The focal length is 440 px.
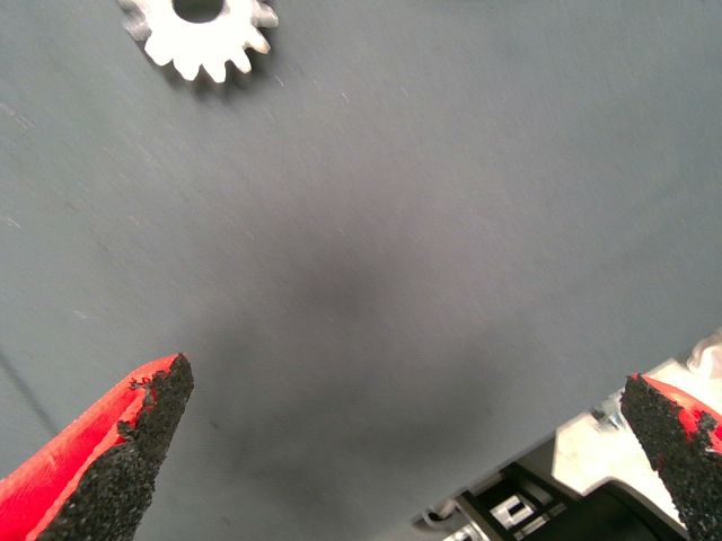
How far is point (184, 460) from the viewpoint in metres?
0.157

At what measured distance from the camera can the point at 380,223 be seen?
164mm

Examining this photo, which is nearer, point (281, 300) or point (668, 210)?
point (281, 300)

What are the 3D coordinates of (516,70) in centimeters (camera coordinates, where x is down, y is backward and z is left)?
(-8.0, -17.0, -5.8)

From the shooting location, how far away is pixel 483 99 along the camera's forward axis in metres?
0.168

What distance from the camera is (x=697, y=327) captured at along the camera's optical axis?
21.2 cm

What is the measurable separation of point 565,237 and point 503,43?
0.269ft

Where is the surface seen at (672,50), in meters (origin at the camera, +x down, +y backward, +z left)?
(-0.098, -0.188, -0.132)

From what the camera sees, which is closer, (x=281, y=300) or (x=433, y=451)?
(x=281, y=300)

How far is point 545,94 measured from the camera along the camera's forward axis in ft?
0.573

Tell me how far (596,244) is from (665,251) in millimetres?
39

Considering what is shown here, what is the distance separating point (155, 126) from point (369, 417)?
0.129 m

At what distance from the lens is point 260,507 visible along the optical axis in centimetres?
16.6

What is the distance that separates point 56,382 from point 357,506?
119 mm

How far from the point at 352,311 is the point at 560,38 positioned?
136 millimetres

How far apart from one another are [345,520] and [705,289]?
19.9 cm

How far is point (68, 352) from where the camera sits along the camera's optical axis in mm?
142

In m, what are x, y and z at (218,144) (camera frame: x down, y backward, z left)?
(-0.043, -0.146, 0.050)

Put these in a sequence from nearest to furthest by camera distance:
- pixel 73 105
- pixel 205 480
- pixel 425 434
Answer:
pixel 73 105 → pixel 205 480 → pixel 425 434

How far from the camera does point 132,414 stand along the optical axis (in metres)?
0.074

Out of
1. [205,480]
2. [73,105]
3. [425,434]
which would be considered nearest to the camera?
[73,105]

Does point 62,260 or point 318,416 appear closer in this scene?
point 62,260

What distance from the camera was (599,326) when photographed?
0.197 metres
